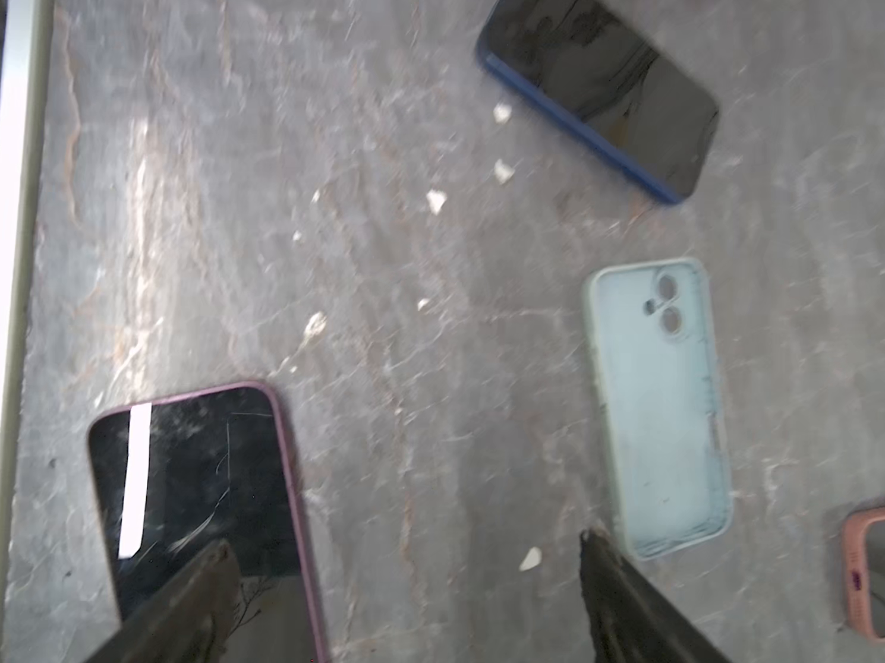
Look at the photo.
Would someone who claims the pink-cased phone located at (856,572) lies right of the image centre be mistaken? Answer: no
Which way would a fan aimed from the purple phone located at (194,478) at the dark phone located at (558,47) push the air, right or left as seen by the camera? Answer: right
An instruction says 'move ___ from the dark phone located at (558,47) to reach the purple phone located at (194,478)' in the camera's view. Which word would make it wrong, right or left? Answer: right
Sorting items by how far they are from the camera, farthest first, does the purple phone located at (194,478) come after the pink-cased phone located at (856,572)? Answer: yes
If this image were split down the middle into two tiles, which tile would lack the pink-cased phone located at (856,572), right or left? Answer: left
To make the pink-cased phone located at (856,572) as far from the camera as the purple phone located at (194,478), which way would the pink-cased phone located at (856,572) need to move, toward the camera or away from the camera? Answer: toward the camera
